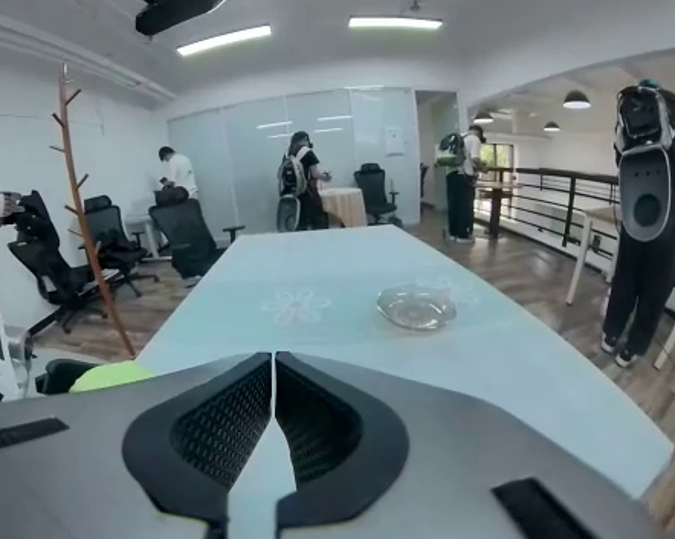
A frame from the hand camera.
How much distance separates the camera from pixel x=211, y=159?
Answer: Roughly 295.0 centimeters from the viewpoint.
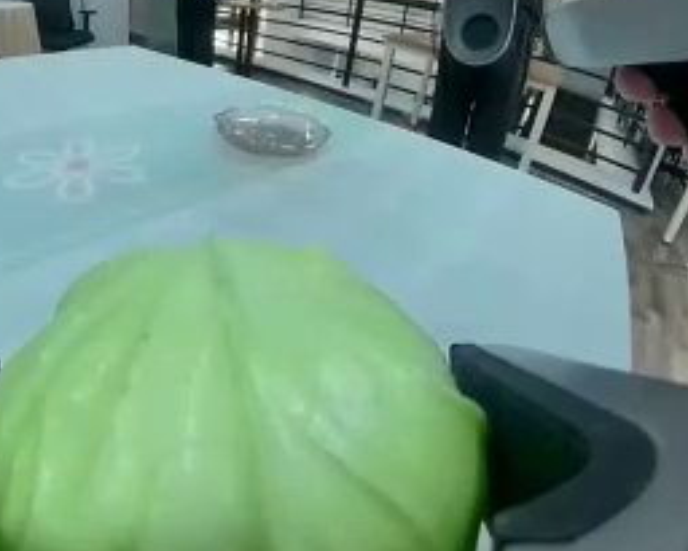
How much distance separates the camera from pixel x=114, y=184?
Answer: Roughly 35.6 centimeters from the viewpoint.
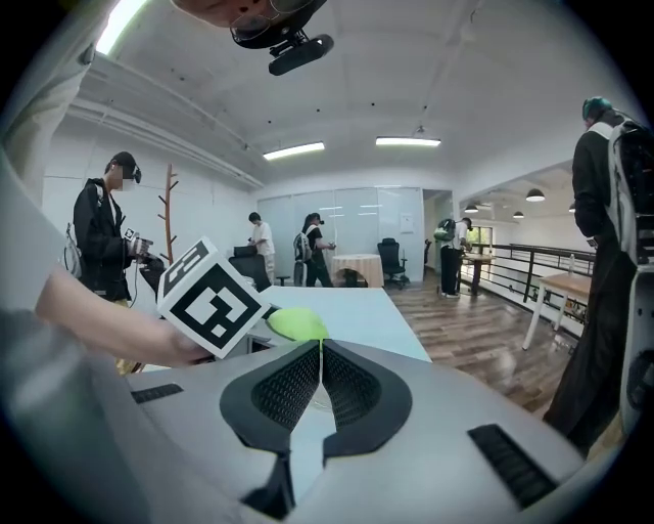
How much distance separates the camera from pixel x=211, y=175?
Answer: Roughly 243.6 centimeters from the viewpoint.
